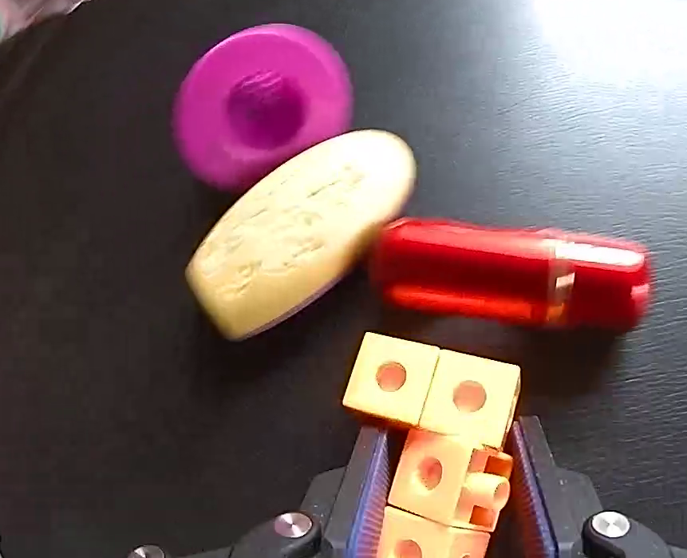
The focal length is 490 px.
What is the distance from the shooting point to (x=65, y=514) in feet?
0.49

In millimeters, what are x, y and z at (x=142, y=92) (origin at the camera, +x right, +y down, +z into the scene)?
(-113, -99, 237)

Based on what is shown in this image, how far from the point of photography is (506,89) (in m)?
0.17

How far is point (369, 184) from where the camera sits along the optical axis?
0.14 metres

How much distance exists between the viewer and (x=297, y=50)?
149 mm

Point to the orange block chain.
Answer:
[440, 455]

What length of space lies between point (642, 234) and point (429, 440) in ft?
0.30

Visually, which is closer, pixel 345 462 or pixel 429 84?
pixel 345 462

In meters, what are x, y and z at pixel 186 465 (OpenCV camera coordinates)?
(-0.052, 0.057, 0.142)

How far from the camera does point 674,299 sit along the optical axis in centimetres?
11.9

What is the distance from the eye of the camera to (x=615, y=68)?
0.524 feet

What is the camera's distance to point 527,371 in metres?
0.12

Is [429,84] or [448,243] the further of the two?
[429,84]

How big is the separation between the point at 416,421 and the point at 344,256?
1.98 inches

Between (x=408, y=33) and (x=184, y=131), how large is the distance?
0.11 meters

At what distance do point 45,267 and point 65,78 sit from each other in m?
0.17

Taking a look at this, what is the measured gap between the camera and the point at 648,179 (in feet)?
0.45

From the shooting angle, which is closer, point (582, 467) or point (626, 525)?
point (626, 525)
